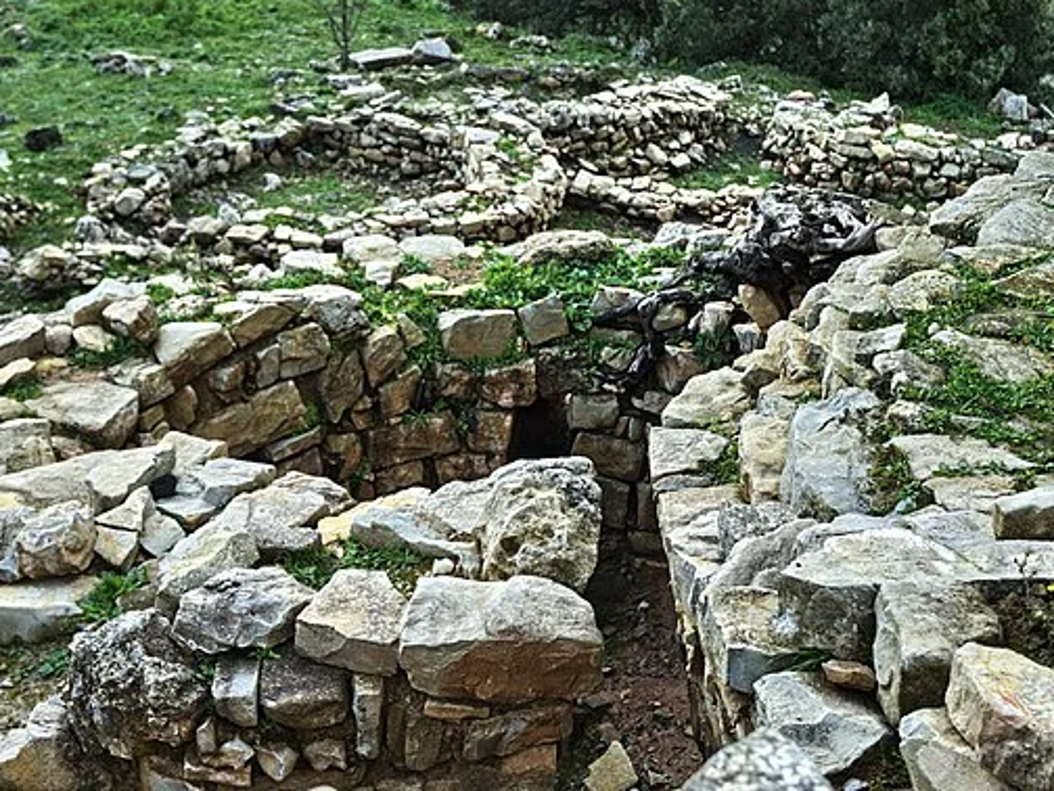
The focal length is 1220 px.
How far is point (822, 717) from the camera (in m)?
3.439
